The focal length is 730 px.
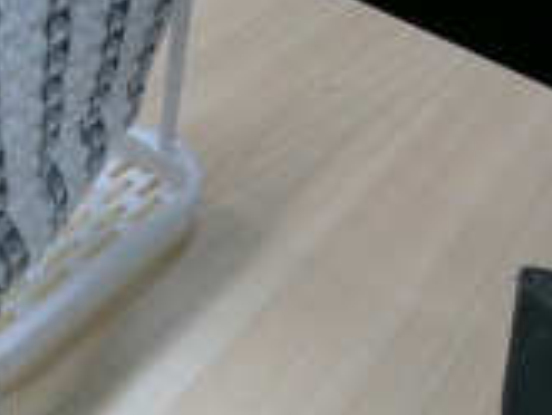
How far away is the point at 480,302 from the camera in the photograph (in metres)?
0.359

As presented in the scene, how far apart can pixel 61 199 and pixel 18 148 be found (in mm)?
41

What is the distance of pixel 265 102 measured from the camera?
0.444 metres

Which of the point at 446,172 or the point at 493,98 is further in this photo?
the point at 493,98

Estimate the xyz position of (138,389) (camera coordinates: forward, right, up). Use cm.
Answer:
(28.0, -5.5, -7.2)

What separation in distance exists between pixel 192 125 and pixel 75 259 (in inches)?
5.22

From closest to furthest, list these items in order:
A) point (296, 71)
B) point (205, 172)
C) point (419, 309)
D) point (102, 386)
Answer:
point (102, 386)
point (419, 309)
point (205, 172)
point (296, 71)

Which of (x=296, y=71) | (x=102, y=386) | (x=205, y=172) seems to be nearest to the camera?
(x=102, y=386)

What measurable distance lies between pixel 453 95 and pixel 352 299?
0.672 ft

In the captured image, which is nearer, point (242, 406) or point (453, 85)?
point (242, 406)

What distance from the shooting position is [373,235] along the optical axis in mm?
377

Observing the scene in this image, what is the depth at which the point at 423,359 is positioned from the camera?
1.066 feet

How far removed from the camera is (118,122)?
281 millimetres

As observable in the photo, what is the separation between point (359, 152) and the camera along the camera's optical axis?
0.426 metres

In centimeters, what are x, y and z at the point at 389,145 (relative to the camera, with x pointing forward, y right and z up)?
(43.7, 6.5, 3.5)

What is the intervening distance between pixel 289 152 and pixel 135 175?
9.7cm

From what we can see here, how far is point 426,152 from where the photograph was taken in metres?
0.439

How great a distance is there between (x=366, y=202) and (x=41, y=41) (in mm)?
230

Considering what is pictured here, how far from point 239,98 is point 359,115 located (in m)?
0.074

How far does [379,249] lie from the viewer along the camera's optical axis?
1.215ft

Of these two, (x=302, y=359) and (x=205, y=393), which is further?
(x=302, y=359)

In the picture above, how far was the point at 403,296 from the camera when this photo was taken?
35.1cm

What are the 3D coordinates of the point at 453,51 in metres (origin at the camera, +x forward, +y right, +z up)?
(0.534, 0.122, 0.108)
